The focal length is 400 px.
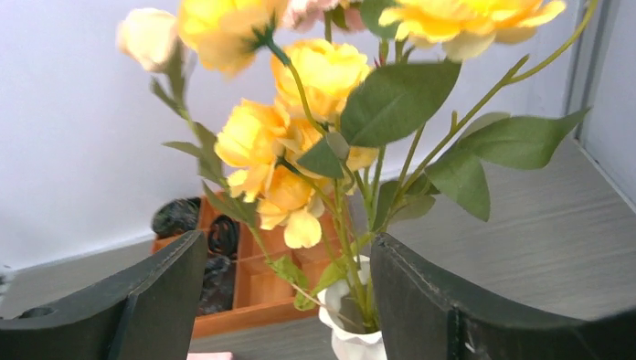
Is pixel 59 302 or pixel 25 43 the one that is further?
pixel 25 43

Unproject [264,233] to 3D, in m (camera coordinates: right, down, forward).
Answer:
(-0.092, 0.092, 0.674)

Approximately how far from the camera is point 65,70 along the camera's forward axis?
0.55 m

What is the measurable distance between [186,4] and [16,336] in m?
0.14

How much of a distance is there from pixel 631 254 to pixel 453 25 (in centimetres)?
49.2

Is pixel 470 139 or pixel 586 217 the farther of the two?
pixel 586 217

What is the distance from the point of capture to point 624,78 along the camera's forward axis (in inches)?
20.88

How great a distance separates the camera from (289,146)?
0.22 metres

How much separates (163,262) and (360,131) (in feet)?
0.32

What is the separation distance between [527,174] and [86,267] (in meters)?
0.81

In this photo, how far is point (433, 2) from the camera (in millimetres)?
154

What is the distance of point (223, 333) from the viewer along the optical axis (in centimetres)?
56.3

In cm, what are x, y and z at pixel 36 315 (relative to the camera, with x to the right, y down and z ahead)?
(-5.1, 2.5, 6.7)

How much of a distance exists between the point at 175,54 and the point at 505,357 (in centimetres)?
24.6

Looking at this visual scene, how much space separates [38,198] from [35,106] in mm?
209

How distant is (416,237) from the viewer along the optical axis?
59.2cm

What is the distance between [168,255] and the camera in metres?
0.11

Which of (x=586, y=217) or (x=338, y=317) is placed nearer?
(x=338, y=317)

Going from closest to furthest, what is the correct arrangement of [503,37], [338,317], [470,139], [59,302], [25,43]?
[59,302]
[503,37]
[470,139]
[338,317]
[25,43]

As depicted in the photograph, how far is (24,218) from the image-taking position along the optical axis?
2.395 ft

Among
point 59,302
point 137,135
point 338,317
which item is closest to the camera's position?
point 59,302

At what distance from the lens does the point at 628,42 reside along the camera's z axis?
51.1cm

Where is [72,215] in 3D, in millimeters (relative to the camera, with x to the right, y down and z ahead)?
(-475, 68, 731)
